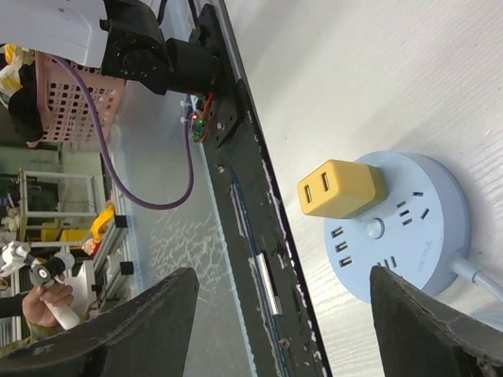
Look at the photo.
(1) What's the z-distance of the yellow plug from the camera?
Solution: 0.250 metres
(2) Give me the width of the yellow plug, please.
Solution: 0.059 metres
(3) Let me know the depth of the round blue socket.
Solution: 0.267 metres
